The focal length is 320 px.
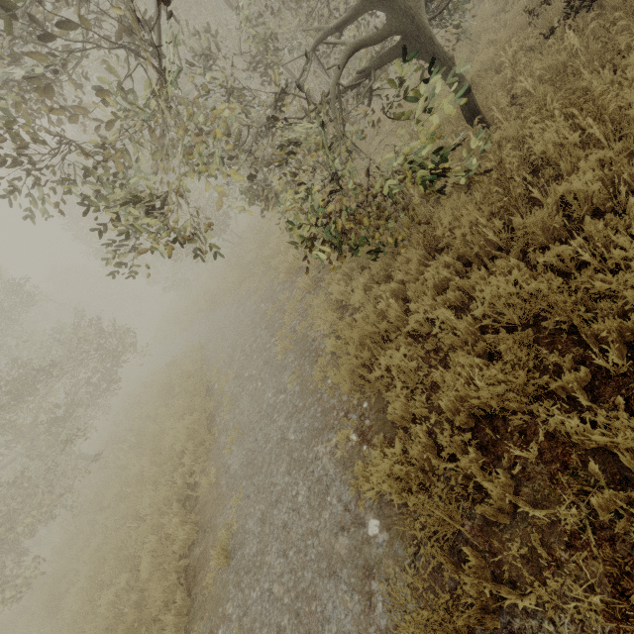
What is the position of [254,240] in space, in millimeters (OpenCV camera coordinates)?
(-2918, -3561, 14703)

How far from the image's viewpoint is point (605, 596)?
1.91 m

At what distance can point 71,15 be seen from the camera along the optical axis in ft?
40.0

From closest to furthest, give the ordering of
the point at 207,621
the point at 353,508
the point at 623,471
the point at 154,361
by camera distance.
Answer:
the point at 623,471
the point at 353,508
the point at 207,621
the point at 154,361

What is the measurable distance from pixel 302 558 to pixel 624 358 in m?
3.78

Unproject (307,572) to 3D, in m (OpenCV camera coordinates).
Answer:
(-0.11, 2.85, 3.54)

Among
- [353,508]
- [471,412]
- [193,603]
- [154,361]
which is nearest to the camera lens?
[471,412]

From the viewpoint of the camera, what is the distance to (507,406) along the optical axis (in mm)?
2717

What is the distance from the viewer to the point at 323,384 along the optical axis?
512 cm

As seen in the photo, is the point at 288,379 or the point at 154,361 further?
the point at 154,361

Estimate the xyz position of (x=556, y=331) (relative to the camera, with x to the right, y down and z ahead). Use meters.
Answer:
(2.25, 0.14, 2.99)

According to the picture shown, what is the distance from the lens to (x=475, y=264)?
3.91 m

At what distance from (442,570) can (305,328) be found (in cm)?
495

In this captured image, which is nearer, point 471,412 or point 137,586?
point 471,412

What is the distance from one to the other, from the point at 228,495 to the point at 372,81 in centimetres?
726

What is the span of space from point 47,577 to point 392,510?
534 inches

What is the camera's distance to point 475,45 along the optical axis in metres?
7.74

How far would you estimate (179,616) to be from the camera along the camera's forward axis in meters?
4.54

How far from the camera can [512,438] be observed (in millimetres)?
2758

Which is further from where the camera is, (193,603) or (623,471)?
(193,603)

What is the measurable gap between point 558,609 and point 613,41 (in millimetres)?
6298

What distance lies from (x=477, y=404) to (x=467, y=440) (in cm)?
38

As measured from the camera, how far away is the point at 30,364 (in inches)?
429
